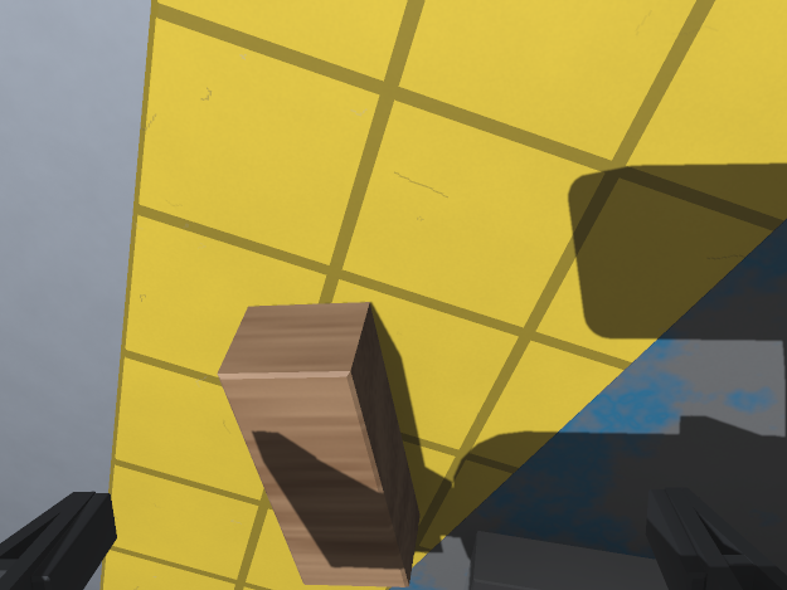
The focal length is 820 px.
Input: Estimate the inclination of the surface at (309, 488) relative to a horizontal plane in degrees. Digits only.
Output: 0
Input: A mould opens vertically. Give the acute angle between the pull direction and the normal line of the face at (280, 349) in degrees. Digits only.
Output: 90
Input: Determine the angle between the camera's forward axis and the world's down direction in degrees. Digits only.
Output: 40
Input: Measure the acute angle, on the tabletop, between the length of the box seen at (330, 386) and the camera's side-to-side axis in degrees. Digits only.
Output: 80
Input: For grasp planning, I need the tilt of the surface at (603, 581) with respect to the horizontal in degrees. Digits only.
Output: 90
